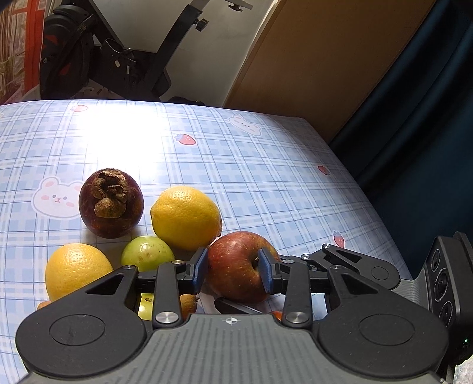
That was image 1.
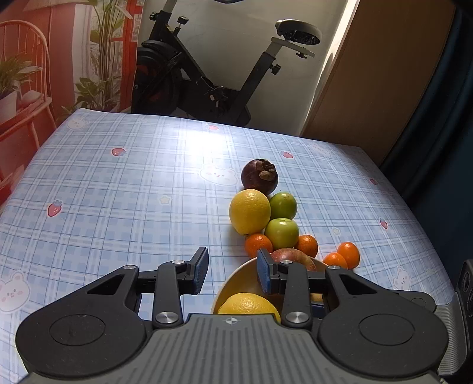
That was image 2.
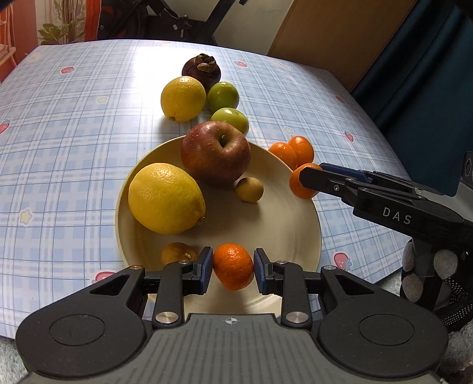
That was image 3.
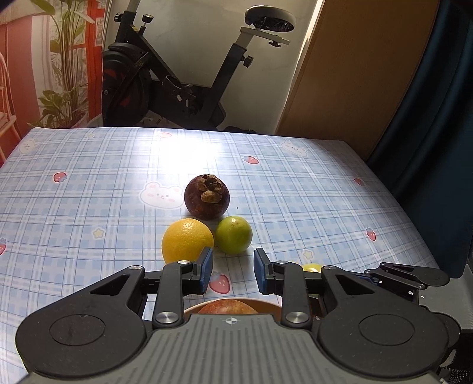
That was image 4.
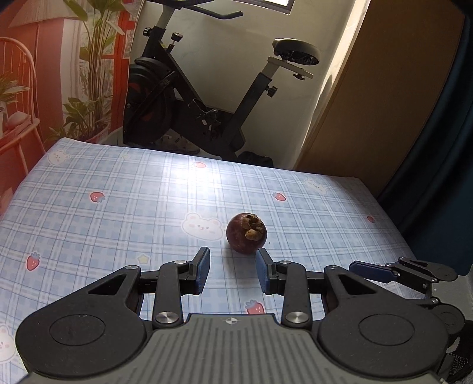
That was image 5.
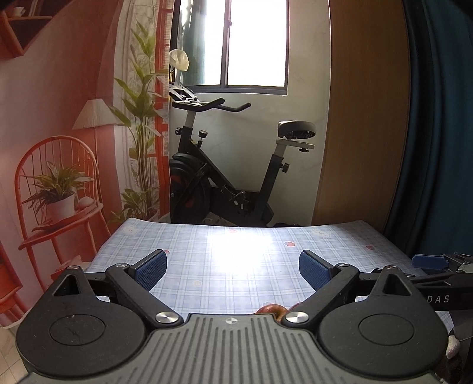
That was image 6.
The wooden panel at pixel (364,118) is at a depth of 64.7 cm.
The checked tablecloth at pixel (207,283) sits 46.6 cm from the camera.
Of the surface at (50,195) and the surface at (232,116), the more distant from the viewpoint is the surface at (232,116).
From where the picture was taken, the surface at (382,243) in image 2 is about 36.1 cm away.
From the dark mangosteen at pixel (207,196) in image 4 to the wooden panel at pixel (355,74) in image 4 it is 54.1 cm.
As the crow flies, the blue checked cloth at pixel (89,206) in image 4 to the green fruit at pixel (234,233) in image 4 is 21.0 cm.
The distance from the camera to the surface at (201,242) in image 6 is 61.9 cm.
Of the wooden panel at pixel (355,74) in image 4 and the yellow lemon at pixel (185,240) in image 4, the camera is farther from the wooden panel.
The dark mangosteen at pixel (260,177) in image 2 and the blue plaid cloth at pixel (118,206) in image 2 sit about 21.1 cm from each other.
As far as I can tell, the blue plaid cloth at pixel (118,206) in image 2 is 28.3 cm from the camera.
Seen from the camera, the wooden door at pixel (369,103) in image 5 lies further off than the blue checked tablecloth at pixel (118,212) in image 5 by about 18.4 cm.
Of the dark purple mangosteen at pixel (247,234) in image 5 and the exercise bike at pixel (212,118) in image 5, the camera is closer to the dark purple mangosteen.
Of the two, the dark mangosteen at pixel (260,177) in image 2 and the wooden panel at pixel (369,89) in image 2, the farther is the wooden panel.
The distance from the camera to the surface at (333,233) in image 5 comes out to 41.8 cm.
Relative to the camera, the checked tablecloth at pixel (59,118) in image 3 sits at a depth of 21.5 cm.
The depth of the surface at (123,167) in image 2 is 33.8 cm.
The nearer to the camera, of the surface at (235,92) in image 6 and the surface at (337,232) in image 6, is the surface at (337,232) in image 6.
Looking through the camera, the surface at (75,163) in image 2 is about 31.4 cm away.
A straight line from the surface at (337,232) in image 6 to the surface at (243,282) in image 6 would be 40.3 cm long.
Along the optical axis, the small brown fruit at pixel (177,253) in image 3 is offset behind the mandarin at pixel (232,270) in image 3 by 2.9 cm.
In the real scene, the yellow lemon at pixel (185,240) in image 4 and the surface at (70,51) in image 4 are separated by 94.5 cm, point to point.
